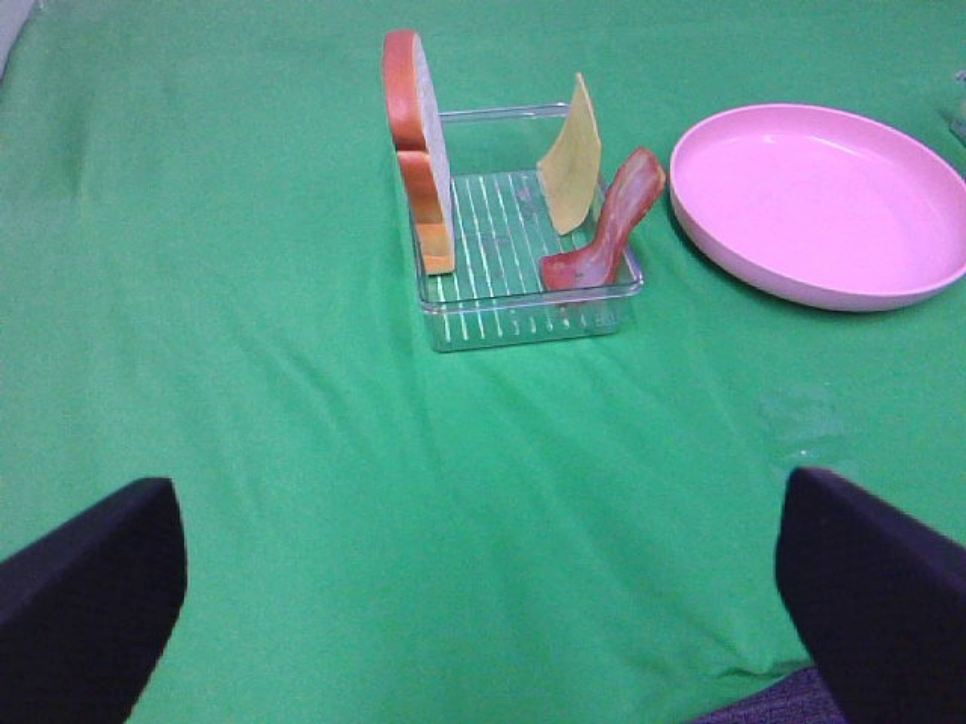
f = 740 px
**Question:** Which way should the wrist shift in the image, right or left, to go from hovering above the bacon at (x=636, y=189) to hovering above the bread slice at (x=411, y=97)?
**Answer:** Left.

**Question:** Using column numbers that increase to the right, is the column of the bread slice at (x=411, y=97) the smaller number compared with the bacon at (x=636, y=189)?
**Answer:** Yes.

